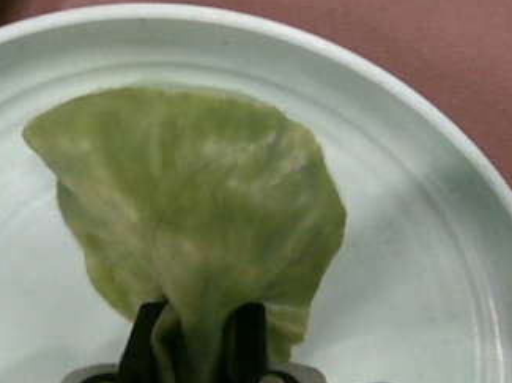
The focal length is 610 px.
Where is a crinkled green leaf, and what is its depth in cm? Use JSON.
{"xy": [191, 194], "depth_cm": 13.7}
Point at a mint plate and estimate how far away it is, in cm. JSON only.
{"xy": [443, 252], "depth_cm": 15.2}
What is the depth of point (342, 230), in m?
0.145
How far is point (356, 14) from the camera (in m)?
0.150
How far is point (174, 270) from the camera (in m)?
0.136
